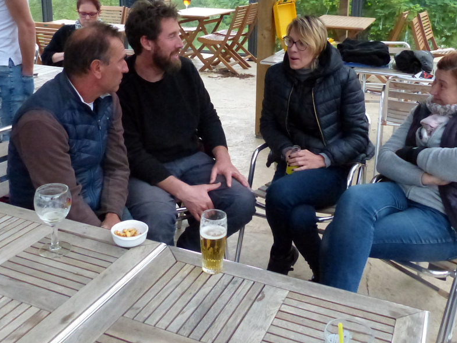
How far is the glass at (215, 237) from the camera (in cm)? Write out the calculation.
Opposite edges: (213, 209), (213, 274)
True size ≈ 16.4 cm
Size in pixels = 274 - 209 = 65 px
Focal length ≈ 530 px
Distance = focal length × true size / size in pixels = 530 × 16.4 / 65 = 133.7 cm
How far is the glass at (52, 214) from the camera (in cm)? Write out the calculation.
Opposite edges: (52, 183), (52, 257)
True size ≈ 19.8 cm
Size in pixels = 257 - 183 = 74 px
Distance = focal length × true size / size in pixels = 530 × 19.8 / 74 = 141.8 cm
